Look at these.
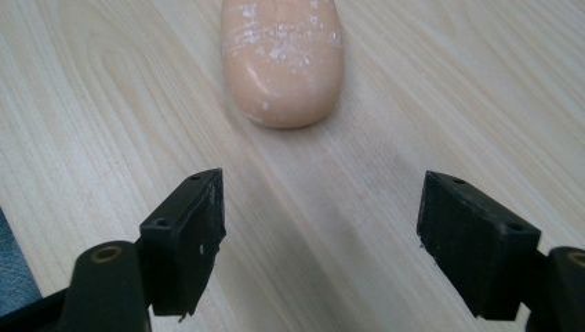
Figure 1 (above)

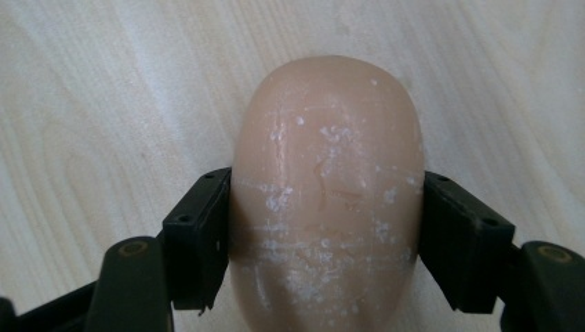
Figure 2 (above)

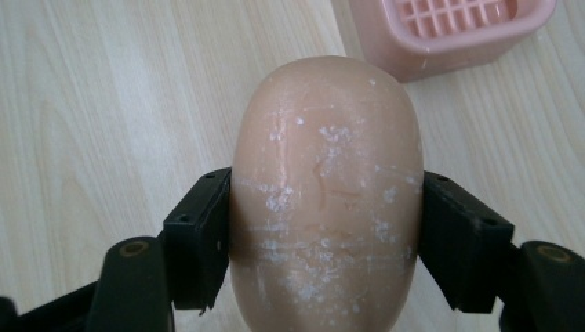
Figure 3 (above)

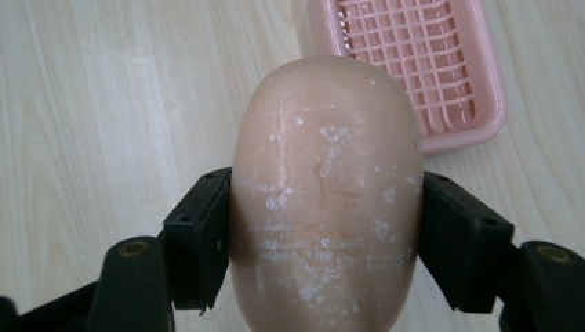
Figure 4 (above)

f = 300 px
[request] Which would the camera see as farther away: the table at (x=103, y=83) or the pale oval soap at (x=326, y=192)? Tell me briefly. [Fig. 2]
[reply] the table
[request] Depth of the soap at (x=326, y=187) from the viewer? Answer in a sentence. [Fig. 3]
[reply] Its depth is about 6.8 cm.
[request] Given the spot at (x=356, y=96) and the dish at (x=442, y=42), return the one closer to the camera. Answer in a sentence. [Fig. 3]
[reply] The spot at (x=356, y=96) is nearer.
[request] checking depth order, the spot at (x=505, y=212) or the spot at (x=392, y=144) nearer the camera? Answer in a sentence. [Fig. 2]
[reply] The spot at (x=392, y=144) is closer.
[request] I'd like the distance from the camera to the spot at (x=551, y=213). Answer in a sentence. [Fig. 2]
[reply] Its depth is about 11.0 cm.
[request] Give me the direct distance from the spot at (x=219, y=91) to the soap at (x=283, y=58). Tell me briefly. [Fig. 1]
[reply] 4.2 cm
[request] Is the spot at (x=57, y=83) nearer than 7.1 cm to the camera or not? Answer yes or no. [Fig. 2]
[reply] No.
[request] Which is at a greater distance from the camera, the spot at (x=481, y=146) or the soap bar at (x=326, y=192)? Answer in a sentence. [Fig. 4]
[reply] It would be the spot at (x=481, y=146).
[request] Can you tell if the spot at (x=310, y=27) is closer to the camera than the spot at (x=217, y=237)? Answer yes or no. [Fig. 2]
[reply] No.
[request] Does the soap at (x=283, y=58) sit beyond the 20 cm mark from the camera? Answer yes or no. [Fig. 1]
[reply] No.
